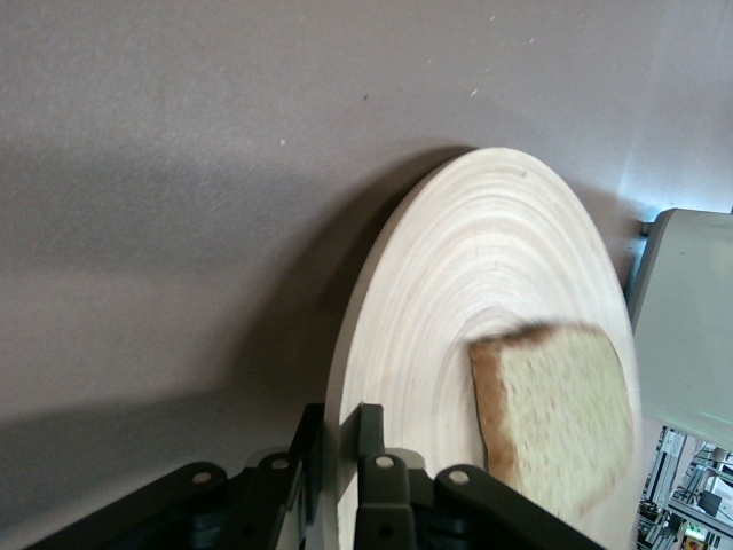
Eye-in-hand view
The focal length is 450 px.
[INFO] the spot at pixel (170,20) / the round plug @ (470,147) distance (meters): no round plug visible
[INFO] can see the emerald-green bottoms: no
